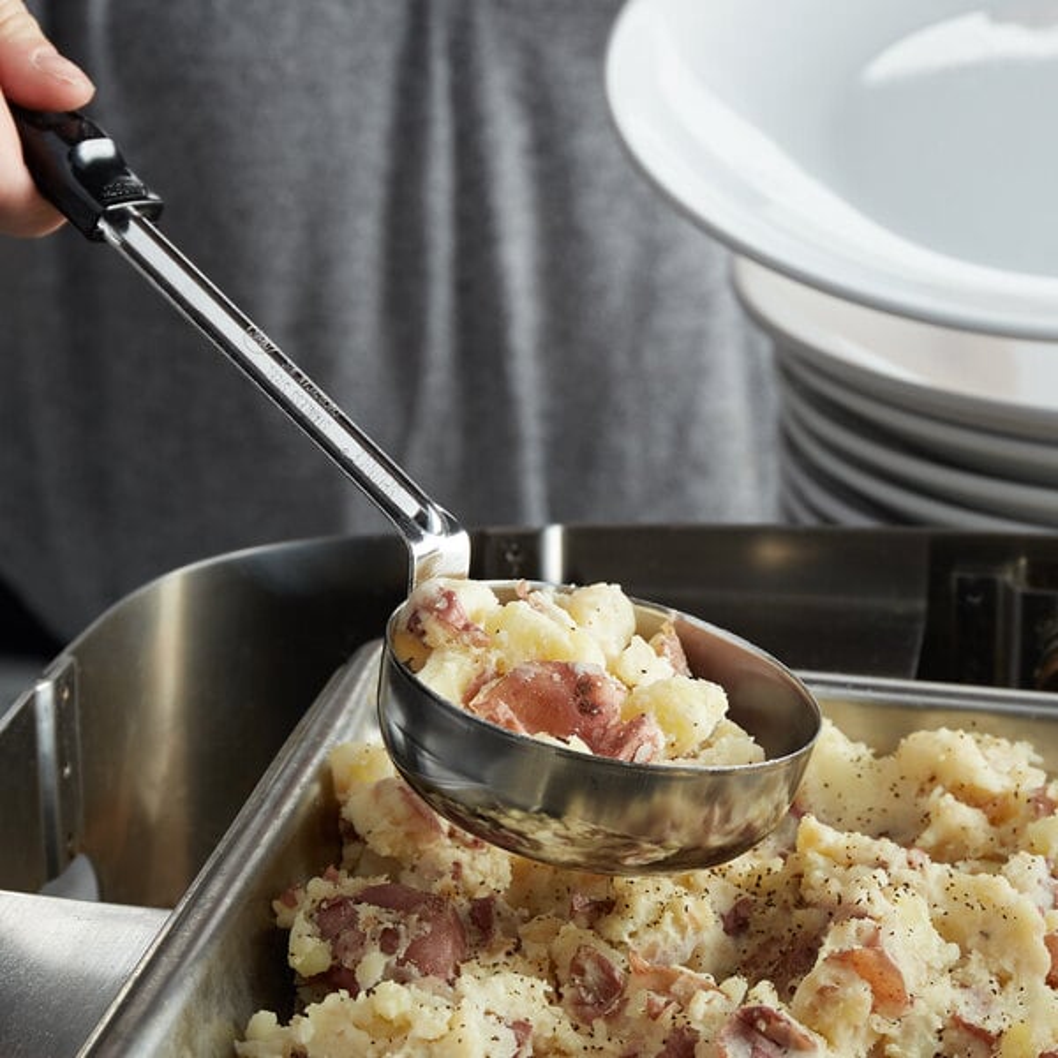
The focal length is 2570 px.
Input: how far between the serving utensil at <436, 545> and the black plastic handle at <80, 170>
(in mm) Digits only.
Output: 143
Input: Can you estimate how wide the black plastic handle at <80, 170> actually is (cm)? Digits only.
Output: 2
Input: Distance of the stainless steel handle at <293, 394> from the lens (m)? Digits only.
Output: 0.62
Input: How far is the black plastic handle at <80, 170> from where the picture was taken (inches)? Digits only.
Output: 26
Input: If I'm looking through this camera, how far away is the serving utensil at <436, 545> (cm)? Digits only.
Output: 62
